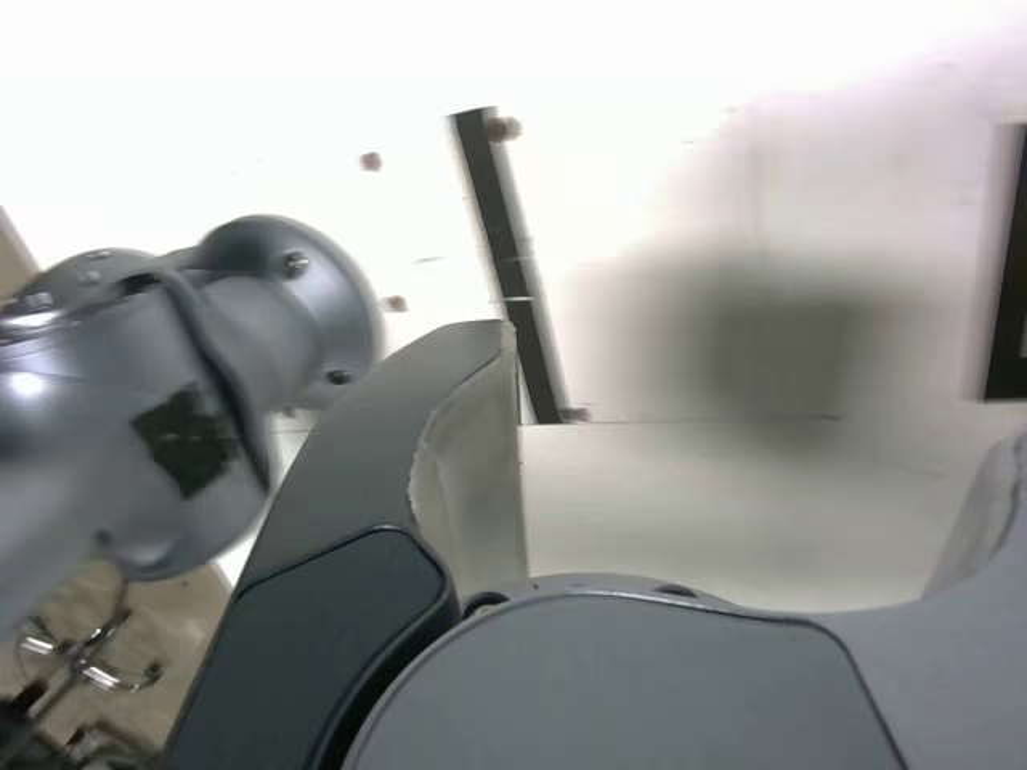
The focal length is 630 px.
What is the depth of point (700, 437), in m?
0.294
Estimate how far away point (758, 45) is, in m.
0.208
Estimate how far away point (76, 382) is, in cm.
19.9
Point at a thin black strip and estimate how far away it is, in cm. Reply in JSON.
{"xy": [487, 161], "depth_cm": 25.4}
